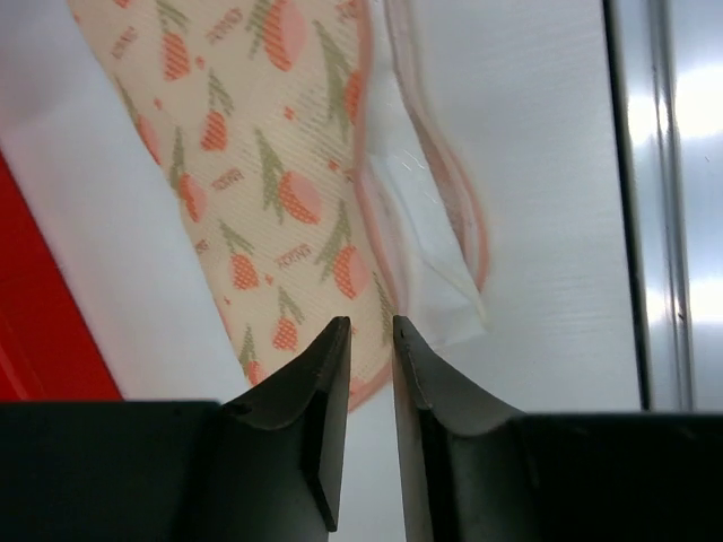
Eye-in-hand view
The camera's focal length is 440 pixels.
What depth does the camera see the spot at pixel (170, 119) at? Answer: It's about 9.1 inches away.
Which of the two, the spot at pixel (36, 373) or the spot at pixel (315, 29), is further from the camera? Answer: The spot at pixel (36, 373) is farther.
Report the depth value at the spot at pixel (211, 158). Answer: 9.2 inches from the camera.
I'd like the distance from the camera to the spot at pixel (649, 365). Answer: Somewhere near 9.2 inches.
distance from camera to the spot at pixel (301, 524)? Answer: Depth: 2.5 inches.
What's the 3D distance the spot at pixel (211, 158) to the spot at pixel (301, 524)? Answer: Estimated: 8.2 inches.
